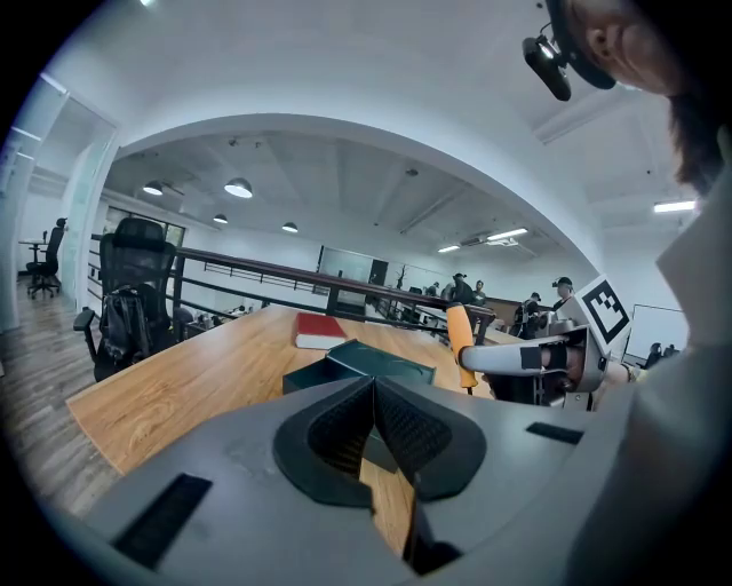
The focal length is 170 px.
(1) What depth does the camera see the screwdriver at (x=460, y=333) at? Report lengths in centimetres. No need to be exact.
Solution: Roughly 18 cm from the viewpoint.
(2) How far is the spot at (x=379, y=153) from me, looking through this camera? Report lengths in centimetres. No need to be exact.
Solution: Close to 277 cm.
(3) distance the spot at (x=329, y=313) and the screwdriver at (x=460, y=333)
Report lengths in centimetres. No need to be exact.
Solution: About 102 cm, straight-line.
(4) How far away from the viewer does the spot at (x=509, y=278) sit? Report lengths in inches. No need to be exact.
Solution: Approximately 173 in.
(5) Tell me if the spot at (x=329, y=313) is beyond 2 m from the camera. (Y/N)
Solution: N
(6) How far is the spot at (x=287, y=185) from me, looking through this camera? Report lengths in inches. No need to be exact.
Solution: About 161 in.
